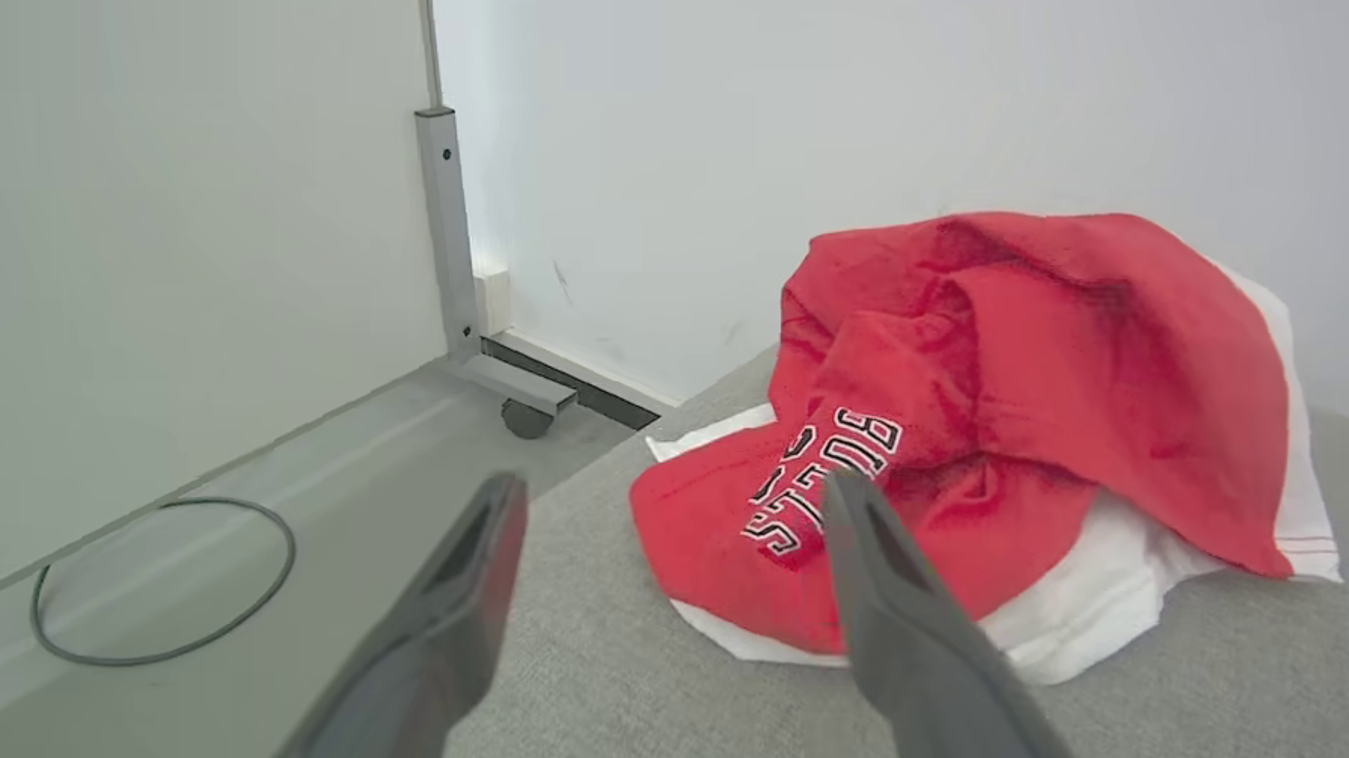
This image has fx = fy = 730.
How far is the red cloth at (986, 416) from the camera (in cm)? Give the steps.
Real size ≈ 23.8 cm
Endpoints: (643, 475), (1282, 367)
Size in pixels = √((1282 - 643)² + (475 - 367)²) = 648 px
Depth = focal length · real size / size in pixels = 730 · 23.8 / 648 = 26.8 cm
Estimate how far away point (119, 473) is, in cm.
65.1
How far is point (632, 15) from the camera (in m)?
0.730
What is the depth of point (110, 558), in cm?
71.8
